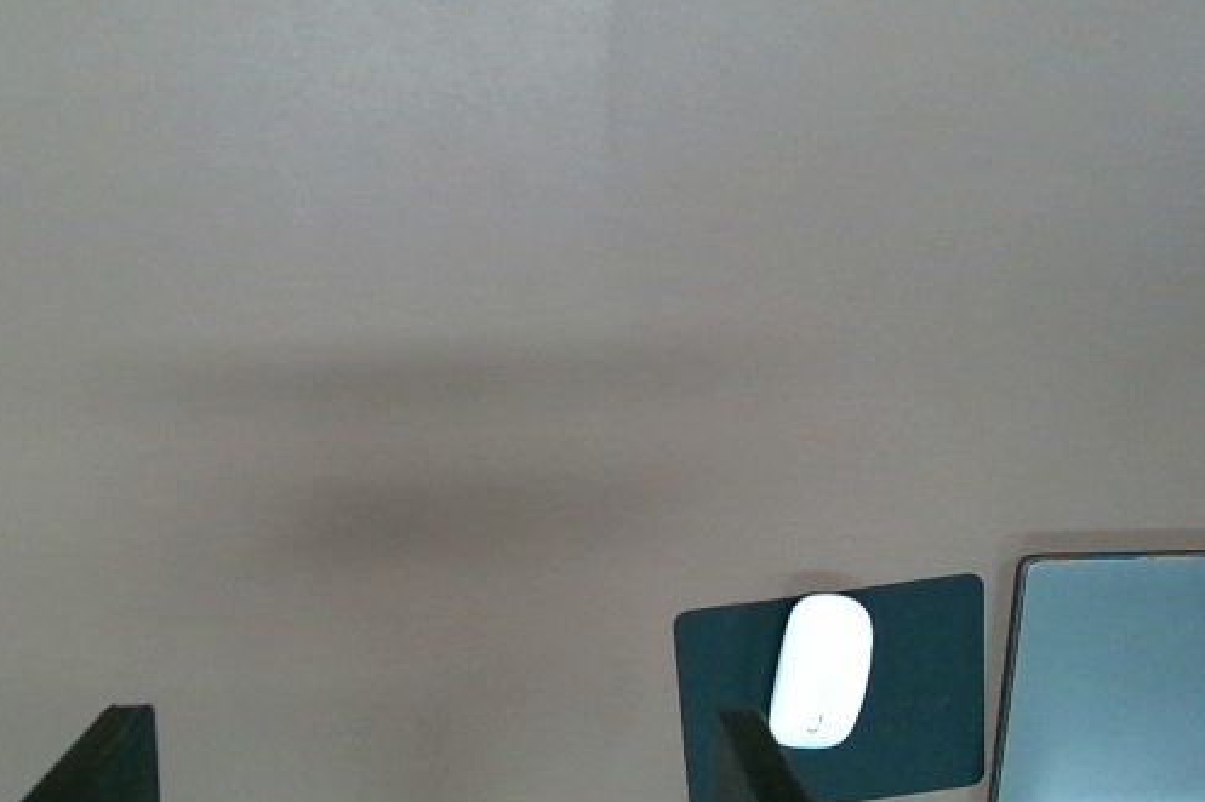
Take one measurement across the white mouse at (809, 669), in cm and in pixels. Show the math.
True span ≈ 6.1 cm
Edge pixels: (777, 665), (868, 679)
Span in pixels = √((868 - 777)² + (679 - 665)²) = 92 px
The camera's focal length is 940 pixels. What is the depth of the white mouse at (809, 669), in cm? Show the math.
Distance from the camera = focal length × true span / span in pixels = 940 × 6.1 / 92 = 62.3 cm
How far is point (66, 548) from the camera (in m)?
0.595
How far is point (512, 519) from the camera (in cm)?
59.8
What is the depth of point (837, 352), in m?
0.578
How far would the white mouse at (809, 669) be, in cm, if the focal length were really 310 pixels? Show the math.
Distance from the camera = focal length × true span / span in pixels = 310 × 6.1 / 92 = 20.6 cm
